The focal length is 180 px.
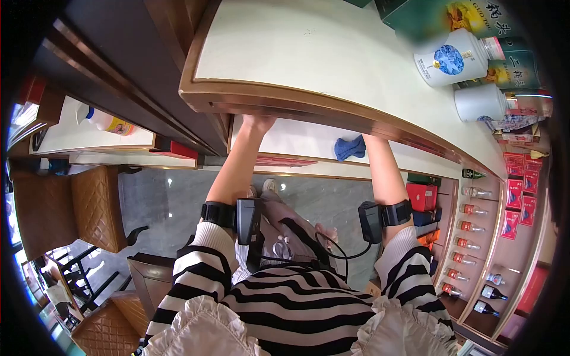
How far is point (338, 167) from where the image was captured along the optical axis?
3.660 ft

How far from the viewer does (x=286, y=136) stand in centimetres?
53.3

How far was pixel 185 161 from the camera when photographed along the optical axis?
2.969 ft

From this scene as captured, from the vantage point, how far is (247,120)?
1.095 ft

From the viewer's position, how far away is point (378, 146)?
0.256 metres

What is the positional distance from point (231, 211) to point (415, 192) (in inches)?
58.43

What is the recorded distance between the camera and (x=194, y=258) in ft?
0.641

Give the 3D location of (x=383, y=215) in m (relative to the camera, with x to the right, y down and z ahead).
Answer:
(0.158, 0.056, 0.258)

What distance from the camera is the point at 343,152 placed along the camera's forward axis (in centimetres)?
54.1

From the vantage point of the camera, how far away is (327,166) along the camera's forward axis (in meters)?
1.086

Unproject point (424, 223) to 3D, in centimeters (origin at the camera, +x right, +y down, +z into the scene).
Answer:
(110.1, 33.8, 109.4)

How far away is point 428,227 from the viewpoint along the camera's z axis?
1.131m

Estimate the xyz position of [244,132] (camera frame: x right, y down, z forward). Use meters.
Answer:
(-0.075, -0.090, 0.327)

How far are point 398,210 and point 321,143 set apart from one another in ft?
1.170
